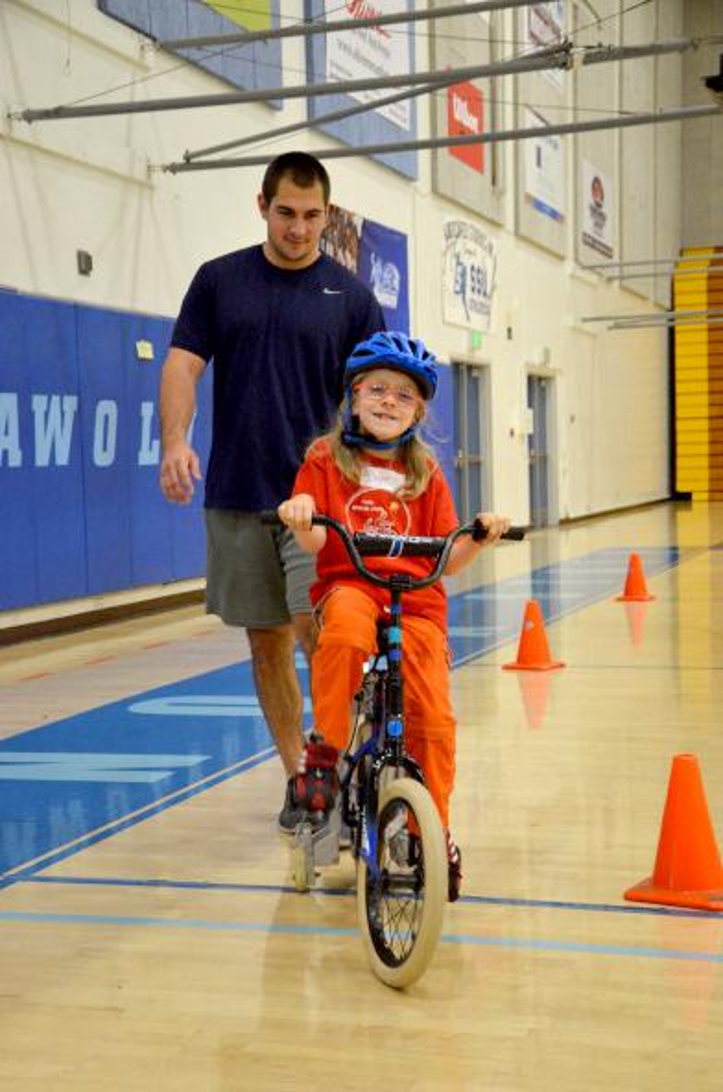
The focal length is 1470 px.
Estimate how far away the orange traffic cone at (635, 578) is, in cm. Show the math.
Edge pixels: (638, 553), (625, 603)
Real size: about 38.3 cm
Size in pixels = sqrt((638 - 625)^2 + (603 - 553)^2) = 52 px
Distance = focal length * real size / size in pixels = 1470 * 38.3 / 52 = 1082.7 cm
